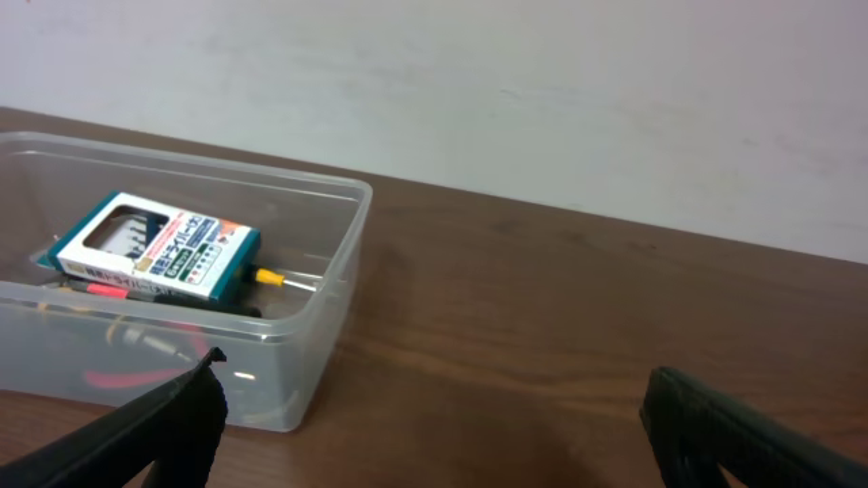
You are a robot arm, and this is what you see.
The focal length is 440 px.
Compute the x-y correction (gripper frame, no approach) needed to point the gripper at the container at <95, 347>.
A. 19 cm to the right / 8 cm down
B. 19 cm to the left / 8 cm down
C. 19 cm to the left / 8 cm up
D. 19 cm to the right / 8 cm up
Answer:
B. 19 cm to the left / 8 cm down
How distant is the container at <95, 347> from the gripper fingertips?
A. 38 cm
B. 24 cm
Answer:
B. 24 cm
